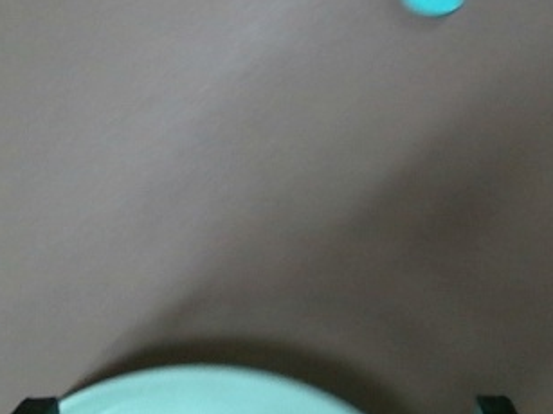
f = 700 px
what is distance of the spot at column 81, row 65 to the camera
I need it in cm. Its depth is about 25.9 centimeters.
Give the 3D distance separating the spot at column 134, row 173 and the spot at column 290, row 339. I need it in cm. roughly 8.7 centimeters
Say whether the spot at column 134, row 173 is located less than 20 centimeters from the camera that shot this. nope
